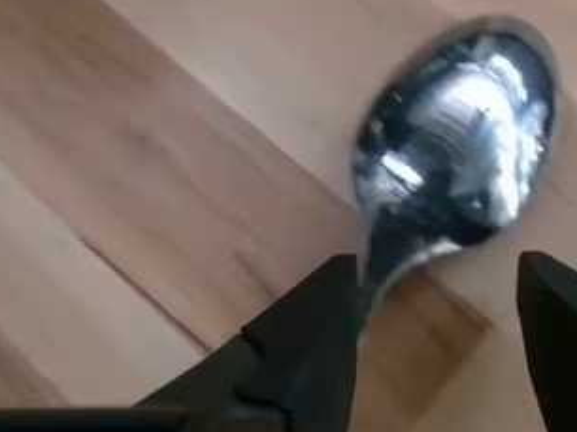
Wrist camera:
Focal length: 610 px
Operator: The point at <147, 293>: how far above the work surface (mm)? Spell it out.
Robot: zero millimetres
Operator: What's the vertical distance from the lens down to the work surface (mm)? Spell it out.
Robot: one hundred twenty-four millimetres
